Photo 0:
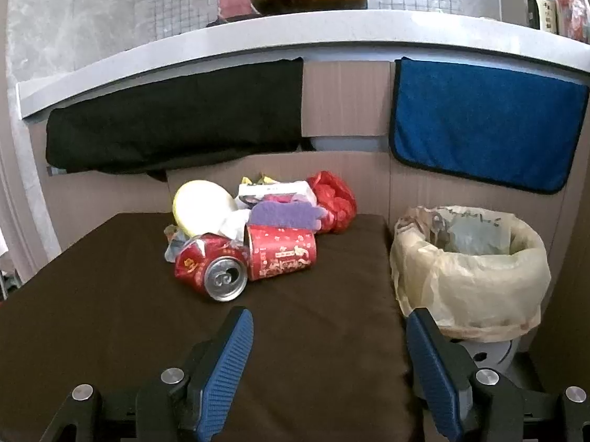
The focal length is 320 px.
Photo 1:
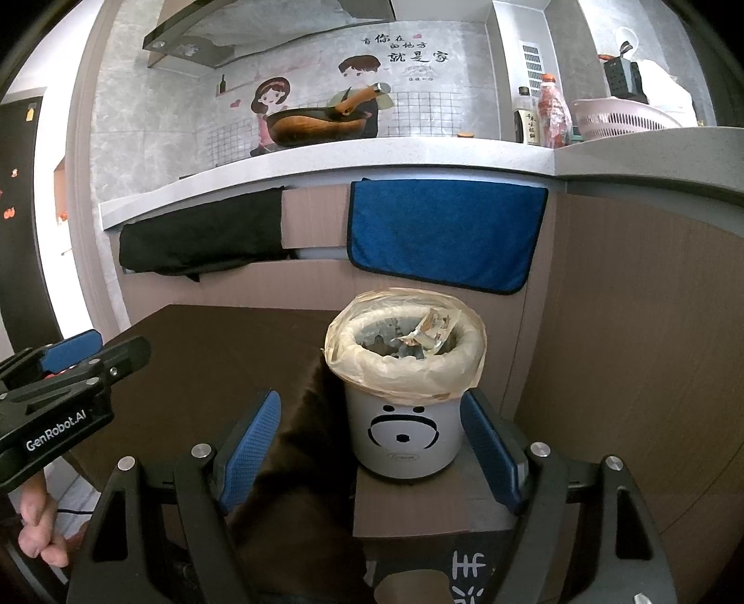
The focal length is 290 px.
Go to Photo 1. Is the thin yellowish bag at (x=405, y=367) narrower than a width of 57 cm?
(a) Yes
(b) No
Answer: (a) Yes
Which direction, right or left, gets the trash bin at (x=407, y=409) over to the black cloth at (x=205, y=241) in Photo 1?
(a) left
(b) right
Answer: (a) left
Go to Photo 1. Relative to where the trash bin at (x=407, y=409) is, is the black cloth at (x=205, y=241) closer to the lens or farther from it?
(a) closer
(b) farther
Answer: (b) farther
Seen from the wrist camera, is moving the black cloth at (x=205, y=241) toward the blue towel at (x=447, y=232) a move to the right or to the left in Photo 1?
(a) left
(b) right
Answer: (b) right
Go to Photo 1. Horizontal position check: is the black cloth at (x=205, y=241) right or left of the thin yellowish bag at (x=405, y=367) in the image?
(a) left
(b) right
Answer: (a) left
